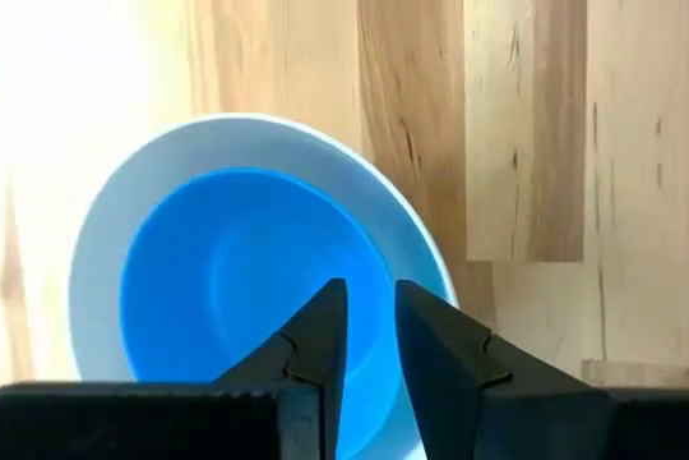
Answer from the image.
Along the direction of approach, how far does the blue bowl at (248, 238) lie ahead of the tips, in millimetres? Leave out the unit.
83

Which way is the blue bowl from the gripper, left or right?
left

